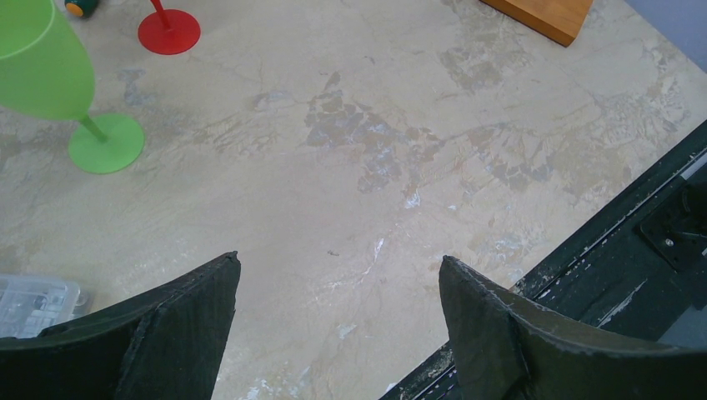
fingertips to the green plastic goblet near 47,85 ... 27.4 cm
